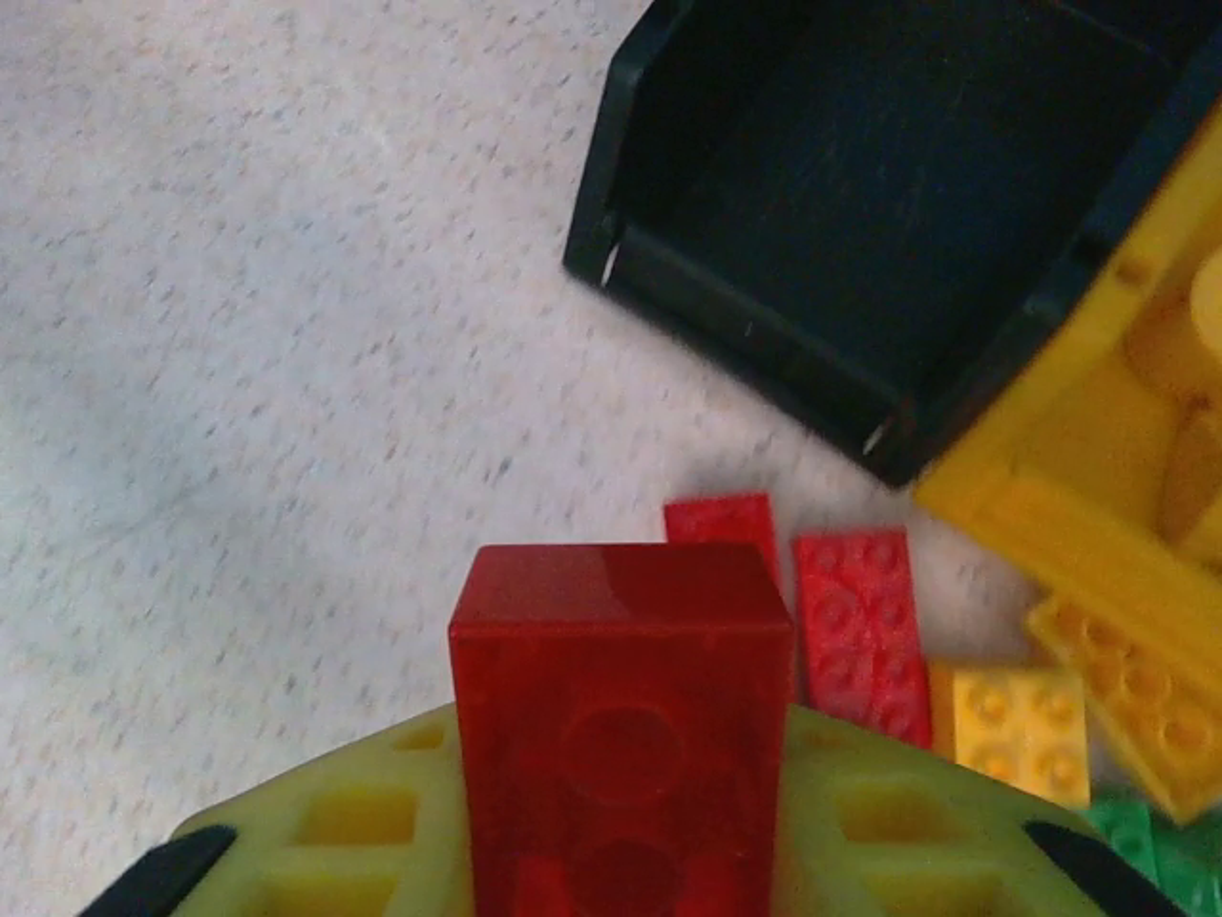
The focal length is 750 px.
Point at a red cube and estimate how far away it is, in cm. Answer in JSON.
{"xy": [621, 669], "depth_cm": 6.1}
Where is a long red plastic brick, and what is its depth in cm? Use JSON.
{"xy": [867, 677], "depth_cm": 21.3}
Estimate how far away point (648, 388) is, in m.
0.250
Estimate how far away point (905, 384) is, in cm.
19.6
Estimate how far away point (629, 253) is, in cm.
21.3
